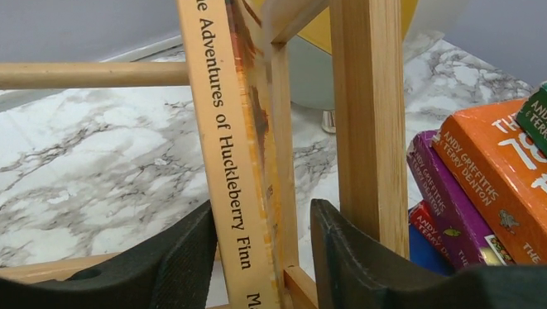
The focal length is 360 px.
1. Give the depth of pixel x=341, y=8 relative to the camera. Use centimeters. Number only.
11.7
2. depth from camera for pixel x=244, y=229
Use centimeters. Number only.
12.1
3. Guess how far pixel x=30, y=239 is from the lens. Use centimeters. Number only.
26.6
4. Which has the larger depth value, pixel x=523, y=106 or pixel x=340, y=251?
pixel x=523, y=106
